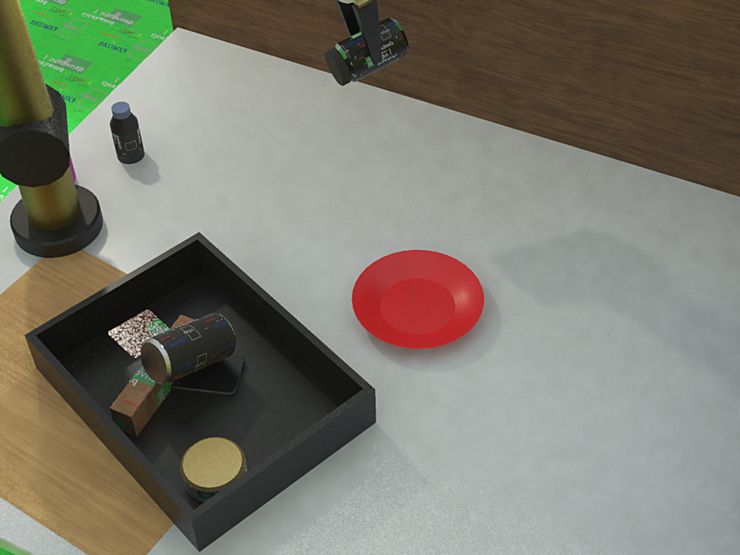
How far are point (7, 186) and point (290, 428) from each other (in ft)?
5.239

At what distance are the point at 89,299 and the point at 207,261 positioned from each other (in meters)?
0.190

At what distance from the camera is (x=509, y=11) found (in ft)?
6.236

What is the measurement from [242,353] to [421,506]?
361mm

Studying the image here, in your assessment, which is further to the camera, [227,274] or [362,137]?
[362,137]

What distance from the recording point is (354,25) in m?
1.800

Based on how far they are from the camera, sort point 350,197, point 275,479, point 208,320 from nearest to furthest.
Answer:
point 275,479
point 208,320
point 350,197

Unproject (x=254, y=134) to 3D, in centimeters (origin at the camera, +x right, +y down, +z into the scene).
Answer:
(-20.0, -24.8, 206.8)

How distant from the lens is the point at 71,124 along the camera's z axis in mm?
3119

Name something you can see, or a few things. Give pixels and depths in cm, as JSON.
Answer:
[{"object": "card", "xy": [137, 332], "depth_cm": 167.0}, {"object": "can", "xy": [211, 467], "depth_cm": 156.2}]

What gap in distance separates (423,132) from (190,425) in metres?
0.700

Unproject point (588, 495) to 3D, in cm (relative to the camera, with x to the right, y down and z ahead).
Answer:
(28.6, 28.5, 156.6)

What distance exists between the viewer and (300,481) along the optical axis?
1.589 metres

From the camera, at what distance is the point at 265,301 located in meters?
1.708

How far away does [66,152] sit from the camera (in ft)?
5.717

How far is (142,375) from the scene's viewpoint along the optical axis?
165.1 centimetres

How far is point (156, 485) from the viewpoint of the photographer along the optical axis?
151.3 centimetres

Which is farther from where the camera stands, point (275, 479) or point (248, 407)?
point (248, 407)
